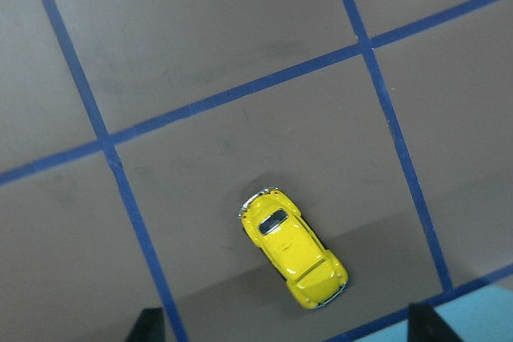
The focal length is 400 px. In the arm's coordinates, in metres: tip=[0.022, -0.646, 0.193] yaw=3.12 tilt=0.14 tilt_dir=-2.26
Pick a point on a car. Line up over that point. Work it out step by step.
Car: at (315, 277)
Spot straight below the gripper: (250, 239)
Error right in the picture: about 0.053 m
Error up in the picture: about -0.032 m
Picture right, in the arm's axes = (cos(yaw), sin(yaw)) = (cos(3.12), sin(3.12)) = (-1.000, 0.022)
Picture up, in the arm's axes = (-sin(yaw), cos(yaw)) = (-0.022, -1.000)
Move = error right * picture right + error up * picture up = 0.053 * (-1.000, 0.022) + (-0.032) * (-0.022, -1.000) = (-0.052, 0.033) m
Goal = tip + move = (0.022, -0.646) + (-0.052, 0.033) = (-0.030, -0.613) m
Distance to move = sqrt((-0.052)^2 + 0.033^2) = 0.062 m
Lined up before moving (within 0.02 m)? 0.062 >= 0.02, so no
